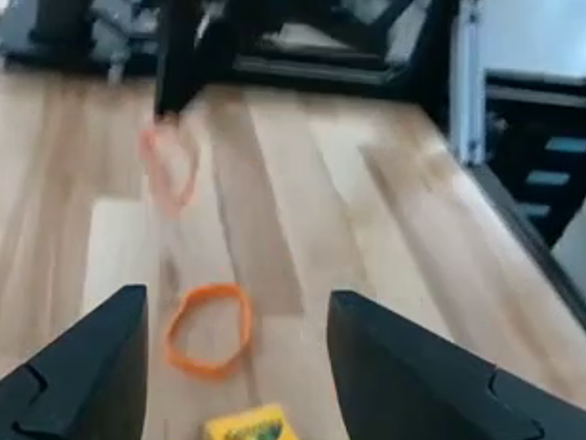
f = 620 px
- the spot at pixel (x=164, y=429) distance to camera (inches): 11
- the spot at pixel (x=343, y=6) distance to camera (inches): 12
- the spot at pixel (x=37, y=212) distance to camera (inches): 15
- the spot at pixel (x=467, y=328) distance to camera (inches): 16
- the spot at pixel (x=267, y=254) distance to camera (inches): 16
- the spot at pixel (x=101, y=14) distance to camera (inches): 22
